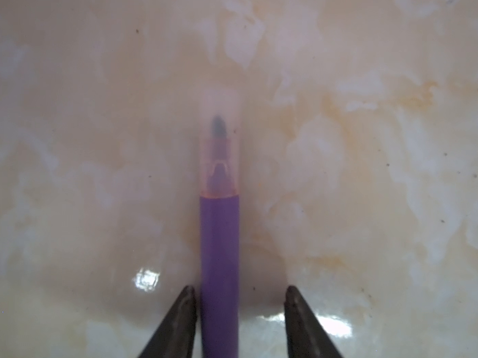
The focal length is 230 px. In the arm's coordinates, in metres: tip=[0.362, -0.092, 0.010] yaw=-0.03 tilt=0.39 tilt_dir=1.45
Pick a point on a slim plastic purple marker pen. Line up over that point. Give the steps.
Slim plastic purple marker pen: pixel (221, 104)
Where the gripper would land: (236, 301)
Offset right in the picture ≈ -0.006 m
Offset up in the picture ≈ 0.075 m
Picture right, in the arm's axes = (cos(yaw), sin(yaw)) = (cos(-0.03), sin(-0.03)) = (1.000, -0.030)
Picture up, in the arm's axes = (-sin(yaw), cos(yaw)) = (0.030, 1.000)
Move = offset right * picture right + offset up * picture up = -0.006 * (1.000, -0.030) + 0.075 * (0.030, 1.000) = (-0.004, 0.075) m
Goal = tip + move = (0.362, -0.092) + (-0.004, 0.075) = (0.358, -0.017) m
Length of the move = sqrt((-0.004)^2 + 0.075^2) = 0.075 m
Lined up already (within 0.02 m)? 0.075 >= 0.02, so no
